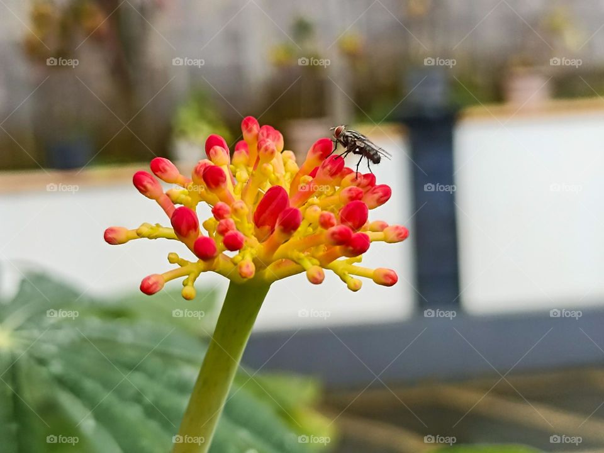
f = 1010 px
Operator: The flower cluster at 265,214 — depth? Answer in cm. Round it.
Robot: 15 centimeters or so.
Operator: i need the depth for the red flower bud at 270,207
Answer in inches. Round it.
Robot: Its depth is about 6 inches.
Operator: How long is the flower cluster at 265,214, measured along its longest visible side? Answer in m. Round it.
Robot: close to 0.04 meters
